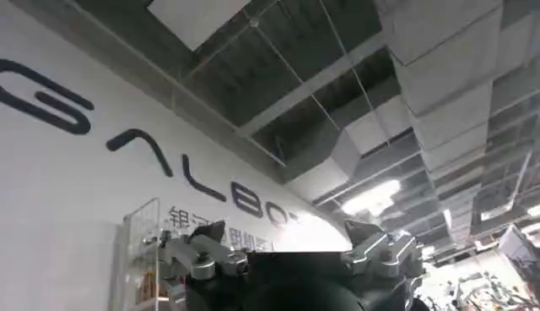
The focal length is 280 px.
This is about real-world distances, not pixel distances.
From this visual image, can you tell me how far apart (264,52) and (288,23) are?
9.12 inches

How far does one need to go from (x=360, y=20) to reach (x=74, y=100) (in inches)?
64.62

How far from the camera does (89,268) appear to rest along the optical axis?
1.993ft

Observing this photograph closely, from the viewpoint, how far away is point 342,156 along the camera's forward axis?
2172 mm

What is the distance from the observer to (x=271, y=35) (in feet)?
5.494

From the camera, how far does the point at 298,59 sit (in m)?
1.858

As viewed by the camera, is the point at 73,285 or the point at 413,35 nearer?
the point at 73,285

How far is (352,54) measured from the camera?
1728 mm

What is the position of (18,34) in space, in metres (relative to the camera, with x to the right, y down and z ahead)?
(-0.743, -0.366, 0.798)

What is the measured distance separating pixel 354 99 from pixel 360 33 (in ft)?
2.011

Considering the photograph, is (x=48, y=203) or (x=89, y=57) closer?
(x=48, y=203)

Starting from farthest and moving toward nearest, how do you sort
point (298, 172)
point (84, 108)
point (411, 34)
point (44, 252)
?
point (298, 172), point (411, 34), point (84, 108), point (44, 252)

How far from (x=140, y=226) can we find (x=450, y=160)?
238.6 centimetres

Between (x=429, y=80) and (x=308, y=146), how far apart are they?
97.7cm

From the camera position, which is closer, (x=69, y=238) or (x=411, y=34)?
(x=69, y=238)

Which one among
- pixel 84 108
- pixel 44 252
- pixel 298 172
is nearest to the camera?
pixel 44 252

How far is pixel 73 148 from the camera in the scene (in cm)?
74.3

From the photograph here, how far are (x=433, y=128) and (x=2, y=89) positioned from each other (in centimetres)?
215.3

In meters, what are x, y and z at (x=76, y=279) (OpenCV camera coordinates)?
(-0.410, 0.250, 0.569)

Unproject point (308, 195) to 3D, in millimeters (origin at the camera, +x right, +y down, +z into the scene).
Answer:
(307, 303, 2331)

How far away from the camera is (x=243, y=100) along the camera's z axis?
6.441 ft

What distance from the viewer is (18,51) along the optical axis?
0.770m

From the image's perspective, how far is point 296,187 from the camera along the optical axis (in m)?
2.222
